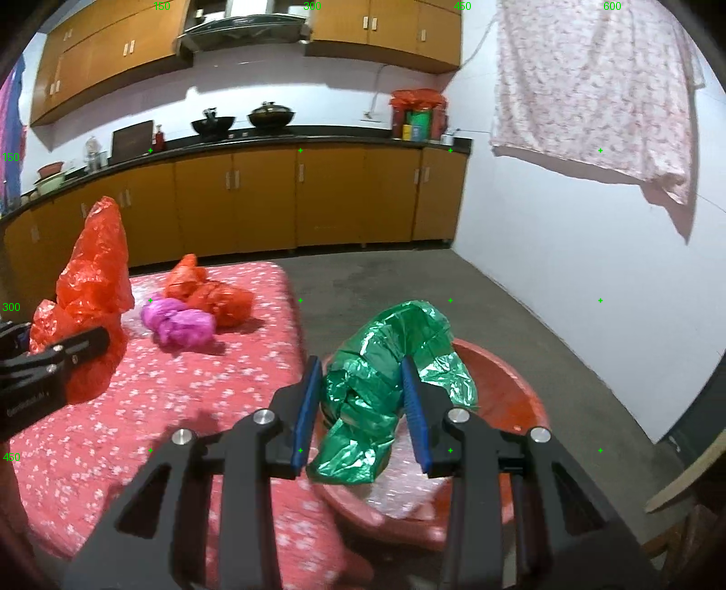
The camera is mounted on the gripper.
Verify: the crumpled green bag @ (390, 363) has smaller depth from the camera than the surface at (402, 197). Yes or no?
Yes.

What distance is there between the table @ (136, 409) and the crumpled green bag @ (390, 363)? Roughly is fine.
Best guess: 0.3 metres.

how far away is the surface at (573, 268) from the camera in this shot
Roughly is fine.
I'd say 1.0 metres.

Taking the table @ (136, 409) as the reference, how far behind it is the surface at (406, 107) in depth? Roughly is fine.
It's 1.5 metres farther away.

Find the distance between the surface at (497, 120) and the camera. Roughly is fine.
Somewhere near 1.3 metres.

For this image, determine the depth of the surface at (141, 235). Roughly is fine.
1.3 metres, roughly.

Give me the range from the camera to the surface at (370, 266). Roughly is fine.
Around 1.7 metres.

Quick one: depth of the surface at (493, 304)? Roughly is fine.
I'd say 1.4 metres.

